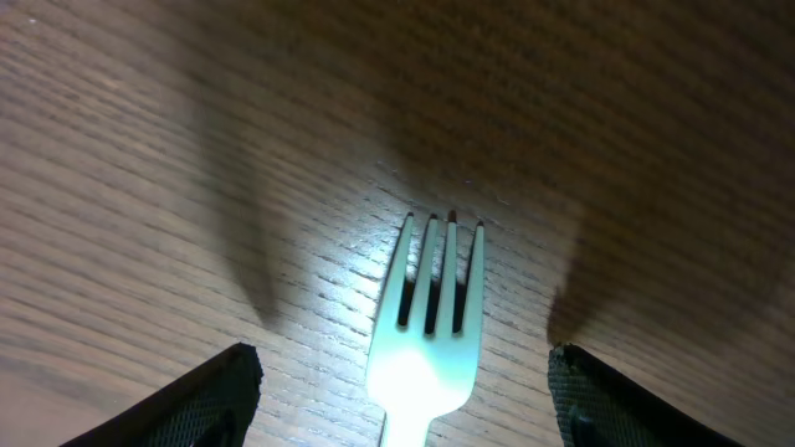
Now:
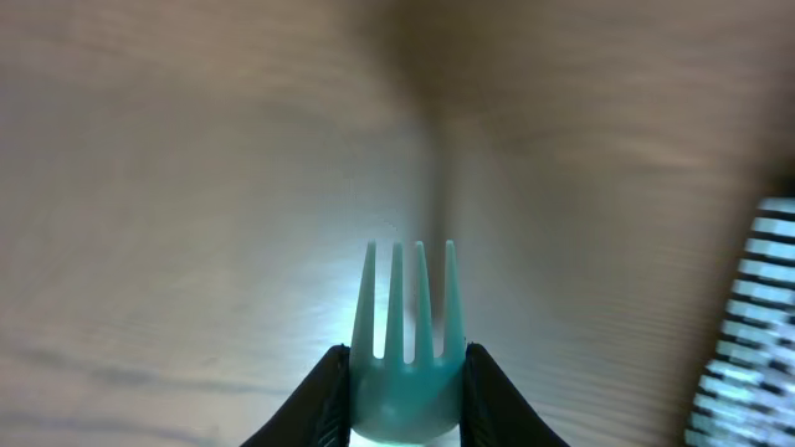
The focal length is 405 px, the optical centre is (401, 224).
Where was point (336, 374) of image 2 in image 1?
on the gripper
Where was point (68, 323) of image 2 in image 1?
[152, 356]
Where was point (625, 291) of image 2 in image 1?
out of view
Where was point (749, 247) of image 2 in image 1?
out of view
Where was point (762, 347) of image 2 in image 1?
out of view
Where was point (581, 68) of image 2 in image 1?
out of view
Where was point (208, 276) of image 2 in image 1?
[516, 350]
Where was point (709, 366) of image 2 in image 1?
out of view
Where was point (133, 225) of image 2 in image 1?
[379, 196]
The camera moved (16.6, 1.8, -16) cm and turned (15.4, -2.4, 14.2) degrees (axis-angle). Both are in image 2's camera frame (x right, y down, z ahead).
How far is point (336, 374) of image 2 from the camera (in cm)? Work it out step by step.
Same point in image 1: it moves with the camera, so can't triangulate
Depth by eye ≈ 7.9 cm
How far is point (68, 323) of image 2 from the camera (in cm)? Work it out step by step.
Same point in image 1: (152, 356)
Lens distortion: small
With the camera's turn undone = (152, 356) rotated by (-15.4, 2.4, -14.2) degrees = (197, 552)
Parallax in y = 552 - 323 = 229 px
Pixels from centre = 552 - 224 = 328 px
Depth = (focal length · move down - pixels from centre · move ahead) / parallax = (405 · 1.8 - 328 · (-16)) / 229 = (729 - (-5248)) / 229 = 5977 / 229 = 26.1 cm
